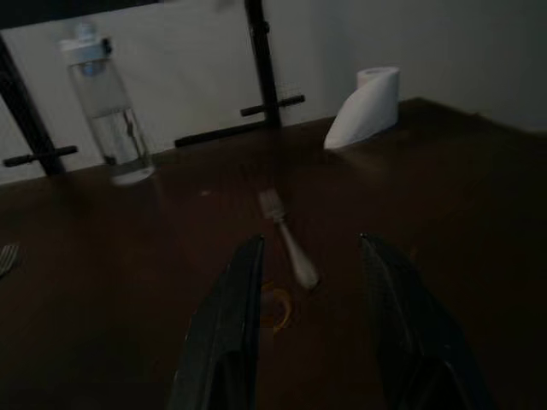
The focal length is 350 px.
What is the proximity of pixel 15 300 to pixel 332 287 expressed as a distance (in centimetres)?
29.2

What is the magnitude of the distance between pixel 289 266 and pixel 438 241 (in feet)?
0.418

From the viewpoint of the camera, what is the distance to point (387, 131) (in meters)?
0.589

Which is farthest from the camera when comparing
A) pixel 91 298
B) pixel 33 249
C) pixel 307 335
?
pixel 33 249

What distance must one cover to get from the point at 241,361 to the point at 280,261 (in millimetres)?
239

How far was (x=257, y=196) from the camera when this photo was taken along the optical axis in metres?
0.434

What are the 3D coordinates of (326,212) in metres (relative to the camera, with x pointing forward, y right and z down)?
(0.372, 0.056, 0.013)

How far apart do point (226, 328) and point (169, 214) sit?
1.247ft

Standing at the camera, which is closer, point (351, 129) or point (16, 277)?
point (16, 277)

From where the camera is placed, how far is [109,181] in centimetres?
59.6

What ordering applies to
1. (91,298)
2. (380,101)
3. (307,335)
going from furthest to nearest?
1. (380,101)
2. (91,298)
3. (307,335)

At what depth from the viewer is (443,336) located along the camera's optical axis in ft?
0.227

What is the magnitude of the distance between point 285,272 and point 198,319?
0.219 metres

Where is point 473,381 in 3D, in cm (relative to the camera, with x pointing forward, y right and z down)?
(6.4, 3.7, 3.4)

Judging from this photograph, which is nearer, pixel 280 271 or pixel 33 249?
pixel 280 271

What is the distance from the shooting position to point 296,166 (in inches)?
20.02

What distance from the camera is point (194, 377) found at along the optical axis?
6.5cm

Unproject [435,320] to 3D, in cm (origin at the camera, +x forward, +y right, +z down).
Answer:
(7.2, 3.4, 2.5)

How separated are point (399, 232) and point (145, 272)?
0.238 meters

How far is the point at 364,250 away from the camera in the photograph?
0.341ft

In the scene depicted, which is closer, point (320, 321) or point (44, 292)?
point (320, 321)

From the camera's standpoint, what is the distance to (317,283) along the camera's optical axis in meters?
0.271

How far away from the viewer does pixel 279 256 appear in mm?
311
